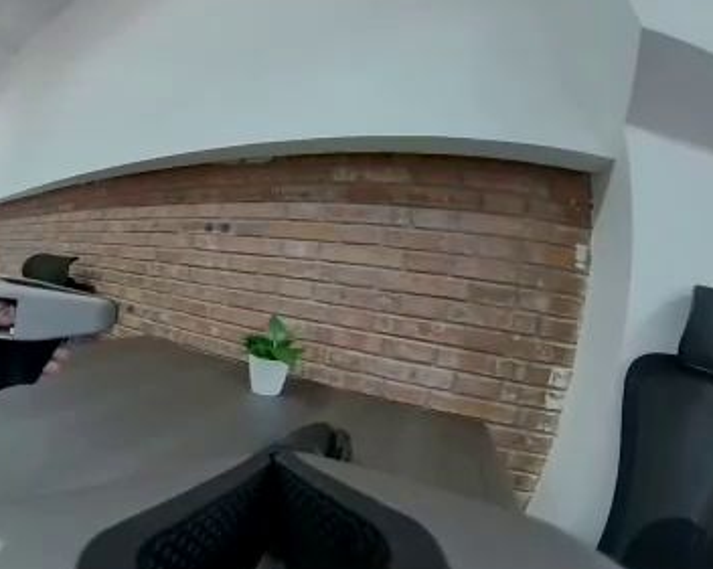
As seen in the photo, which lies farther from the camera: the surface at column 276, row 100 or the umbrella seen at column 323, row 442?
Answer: the surface at column 276, row 100
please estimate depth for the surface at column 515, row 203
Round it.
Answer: 30 inches
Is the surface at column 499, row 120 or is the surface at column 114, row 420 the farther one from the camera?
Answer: the surface at column 499, row 120
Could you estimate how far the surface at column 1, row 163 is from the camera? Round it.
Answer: 49 inches
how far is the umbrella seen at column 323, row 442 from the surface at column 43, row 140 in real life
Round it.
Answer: 83 inches
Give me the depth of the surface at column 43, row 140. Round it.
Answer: 42 inches
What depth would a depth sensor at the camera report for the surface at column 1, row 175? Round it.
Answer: 48 inches
